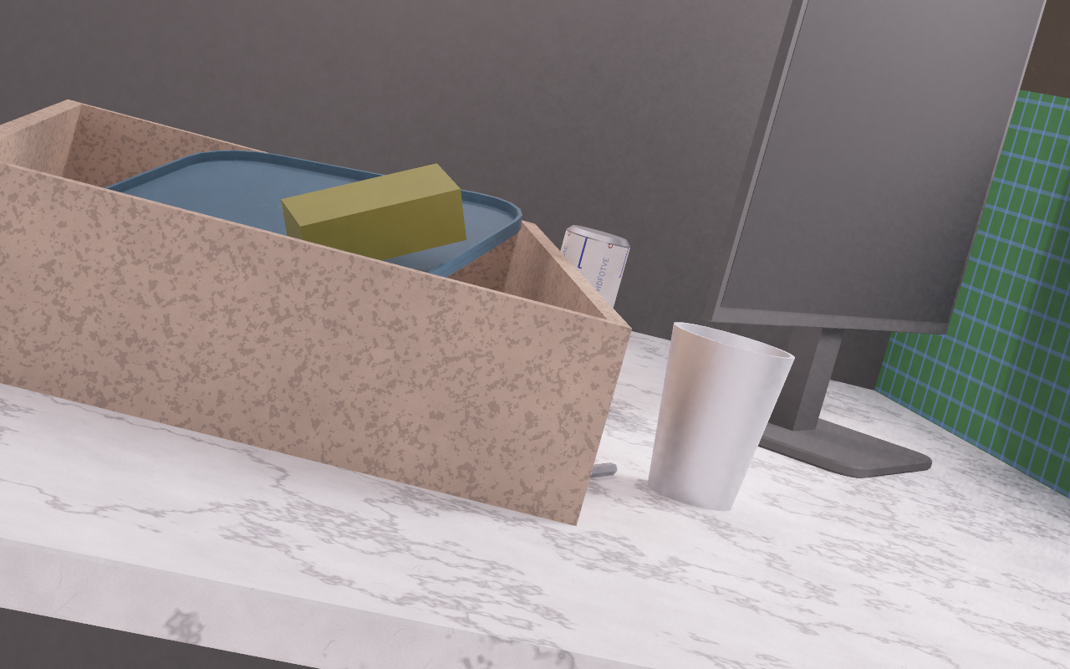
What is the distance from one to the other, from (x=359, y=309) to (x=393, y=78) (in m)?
1.036

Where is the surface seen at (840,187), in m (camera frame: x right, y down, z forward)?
(0.244, -0.117, 1.747)

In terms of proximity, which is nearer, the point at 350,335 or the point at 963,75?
the point at 350,335

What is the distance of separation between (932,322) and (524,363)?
2.934ft

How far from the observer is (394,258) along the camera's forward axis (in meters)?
1.517

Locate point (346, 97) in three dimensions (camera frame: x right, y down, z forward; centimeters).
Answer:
(-19.3, -24.3, 223.7)

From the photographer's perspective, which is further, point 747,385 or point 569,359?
point 747,385

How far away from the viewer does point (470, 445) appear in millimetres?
1258

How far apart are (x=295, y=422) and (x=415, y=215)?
0.263 meters

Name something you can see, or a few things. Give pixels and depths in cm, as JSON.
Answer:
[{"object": "block", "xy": [381, 214], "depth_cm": 145.8}, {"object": "monitor", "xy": [867, 192], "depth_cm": 180.3}]

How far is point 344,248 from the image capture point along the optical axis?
145.9cm

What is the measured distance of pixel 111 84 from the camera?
218.1cm

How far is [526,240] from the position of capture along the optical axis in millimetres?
1764

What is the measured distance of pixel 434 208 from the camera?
4.823 ft

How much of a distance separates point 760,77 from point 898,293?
461 millimetres

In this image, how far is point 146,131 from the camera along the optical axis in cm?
179.2

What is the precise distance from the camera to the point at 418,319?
124.4 cm

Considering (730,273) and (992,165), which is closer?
(730,273)
